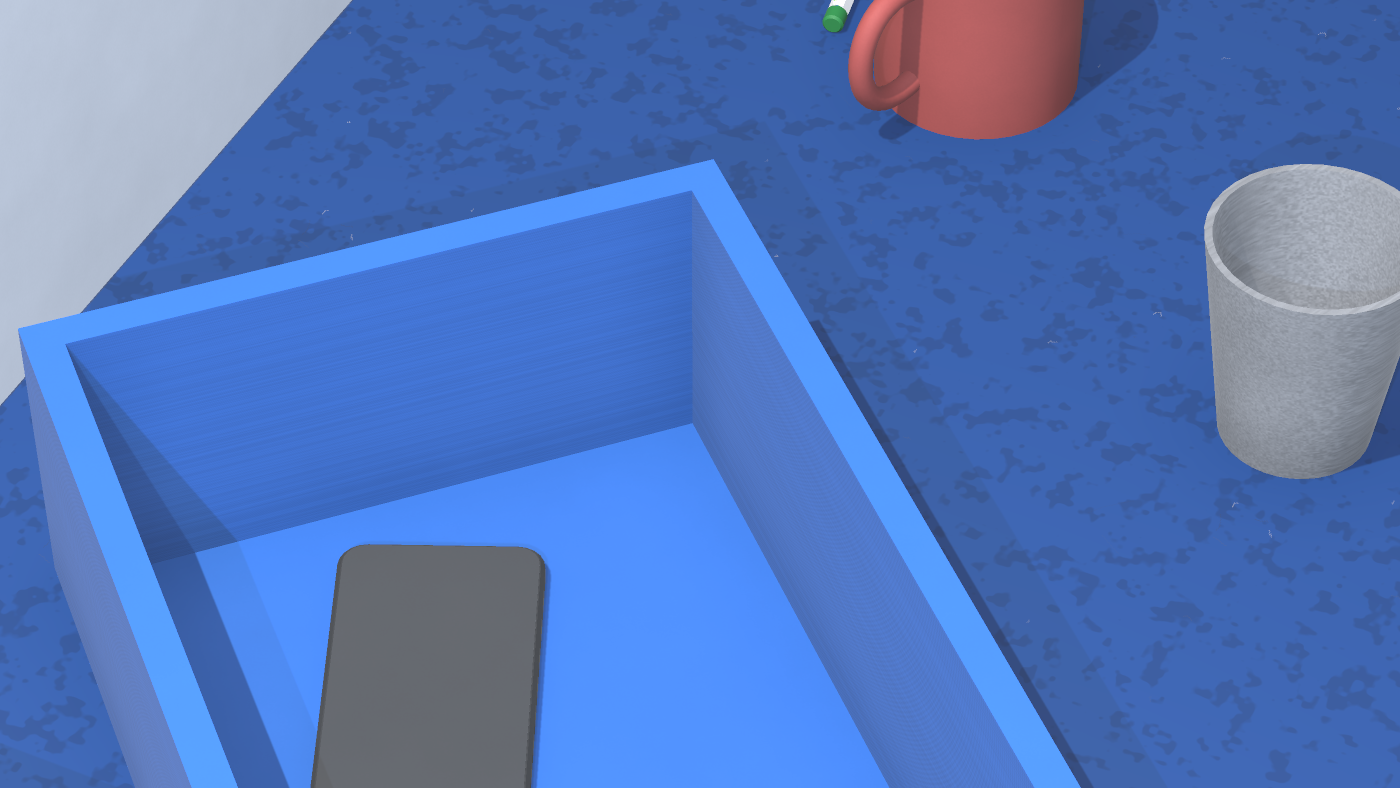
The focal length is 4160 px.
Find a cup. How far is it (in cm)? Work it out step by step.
Pixel: (1296, 358)
Endpoints: (1301, 164), (1301, 478)
Size in the image = 478 − 164 = 314 px
Physical size ≈ 11.8 cm
Depth = focal length × physical size ÷ size in the image = 4160 × 11.8 ÷ 314 = 156.3 cm
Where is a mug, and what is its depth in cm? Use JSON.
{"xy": [968, 63], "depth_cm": 168.8}
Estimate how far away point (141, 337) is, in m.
1.459
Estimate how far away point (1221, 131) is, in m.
1.719
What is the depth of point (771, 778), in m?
1.458
